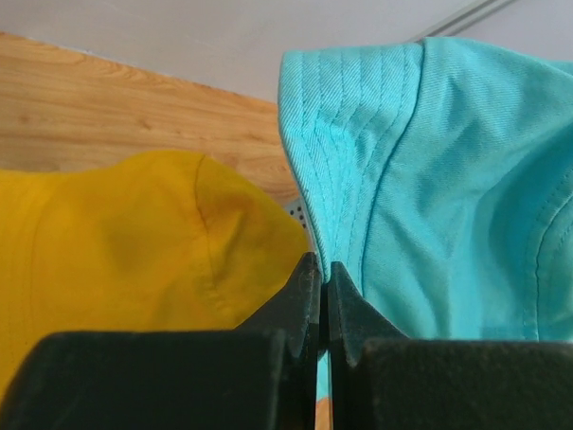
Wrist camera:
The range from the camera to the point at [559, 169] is 17.1 cm.
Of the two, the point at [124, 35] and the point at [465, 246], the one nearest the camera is the point at [465, 246].
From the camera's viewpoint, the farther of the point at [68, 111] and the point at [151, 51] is the point at [151, 51].
